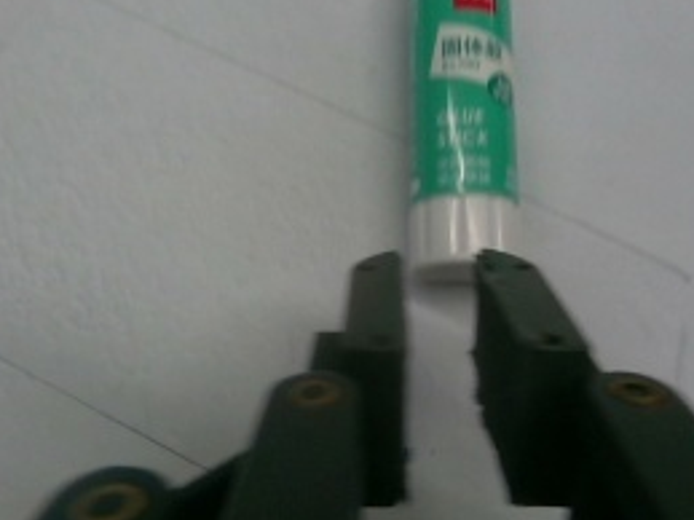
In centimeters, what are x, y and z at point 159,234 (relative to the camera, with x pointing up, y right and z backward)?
(0.6, -4.7, -14.9)

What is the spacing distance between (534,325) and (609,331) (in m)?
0.075

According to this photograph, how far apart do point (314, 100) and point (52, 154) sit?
69mm

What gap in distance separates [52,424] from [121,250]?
1.73 inches

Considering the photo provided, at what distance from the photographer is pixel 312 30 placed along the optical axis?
0.160 meters

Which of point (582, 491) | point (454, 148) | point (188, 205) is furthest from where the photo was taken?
point (188, 205)

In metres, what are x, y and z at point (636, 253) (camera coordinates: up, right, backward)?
(0.002, 0.074, -0.143)

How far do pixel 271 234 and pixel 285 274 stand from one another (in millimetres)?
11

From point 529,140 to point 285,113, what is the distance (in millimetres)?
64

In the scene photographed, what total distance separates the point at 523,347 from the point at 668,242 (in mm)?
94

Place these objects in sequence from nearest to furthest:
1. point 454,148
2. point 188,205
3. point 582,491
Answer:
point 582,491, point 454,148, point 188,205

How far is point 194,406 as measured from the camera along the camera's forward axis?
0.140 meters

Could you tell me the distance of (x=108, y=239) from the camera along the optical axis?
0.150m

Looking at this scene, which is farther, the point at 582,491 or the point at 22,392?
the point at 22,392

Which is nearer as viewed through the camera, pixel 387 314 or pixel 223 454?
pixel 387 314

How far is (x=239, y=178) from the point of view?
5.97 inches

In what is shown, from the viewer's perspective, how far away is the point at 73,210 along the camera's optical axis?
0.152m

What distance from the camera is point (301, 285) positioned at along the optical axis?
5.72 inches

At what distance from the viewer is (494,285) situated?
8.8cm

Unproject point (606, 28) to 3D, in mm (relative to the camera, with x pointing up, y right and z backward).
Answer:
(64, 72, -157)

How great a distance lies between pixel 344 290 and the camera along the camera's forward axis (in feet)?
0.473

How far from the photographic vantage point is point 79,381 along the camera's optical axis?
0.468ft
